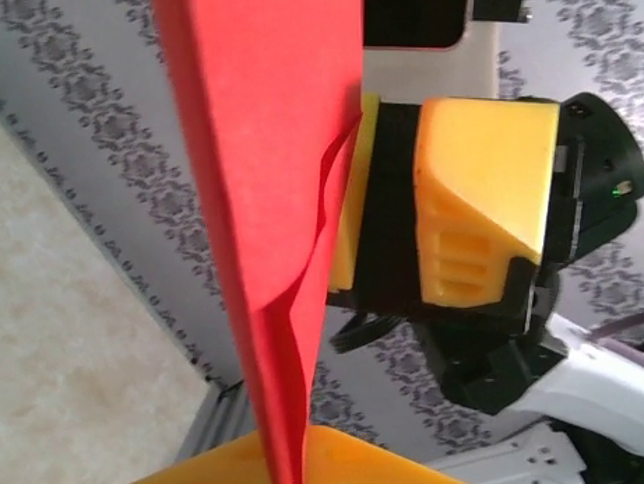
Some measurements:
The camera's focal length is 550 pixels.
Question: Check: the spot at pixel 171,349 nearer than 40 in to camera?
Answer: yes

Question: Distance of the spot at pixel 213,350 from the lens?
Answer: approx. 29.2 in

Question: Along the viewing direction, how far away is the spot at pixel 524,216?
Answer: approx. 4.2 in

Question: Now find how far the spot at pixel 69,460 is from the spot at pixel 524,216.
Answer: approx. 16.9 in

